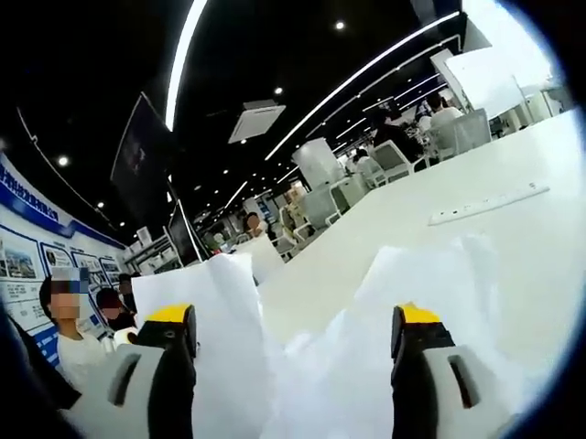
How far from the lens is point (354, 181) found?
3291 mm

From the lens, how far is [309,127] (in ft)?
16.731

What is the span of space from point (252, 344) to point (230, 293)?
0.066 m

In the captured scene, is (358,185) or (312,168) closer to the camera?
(358,185)

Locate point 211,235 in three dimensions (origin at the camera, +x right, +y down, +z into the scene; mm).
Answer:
(-2022, 335, 4482)

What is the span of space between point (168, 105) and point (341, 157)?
15.624 feet

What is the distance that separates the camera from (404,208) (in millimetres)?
489

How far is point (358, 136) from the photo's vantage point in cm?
500.2

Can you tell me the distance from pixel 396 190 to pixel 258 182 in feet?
14.916

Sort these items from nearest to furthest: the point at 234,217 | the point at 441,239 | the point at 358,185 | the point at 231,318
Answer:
the point at 231,318 → the point at 441,239 → the point at 358,185 → the point at 234,217

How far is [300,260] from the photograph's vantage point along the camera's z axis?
0.599m

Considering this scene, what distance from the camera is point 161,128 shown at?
50.3cm

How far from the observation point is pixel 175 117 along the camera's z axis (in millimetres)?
1782

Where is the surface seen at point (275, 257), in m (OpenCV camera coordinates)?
(-0.206, 0.399, 2.140)

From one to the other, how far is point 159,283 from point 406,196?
2.295 feet

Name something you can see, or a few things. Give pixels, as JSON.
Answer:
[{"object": "white desk", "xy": [513, 239]}, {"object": "white power strip", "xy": [490, 203]}]

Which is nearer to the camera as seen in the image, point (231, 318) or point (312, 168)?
point (231, 318)

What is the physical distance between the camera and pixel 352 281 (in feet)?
1.053
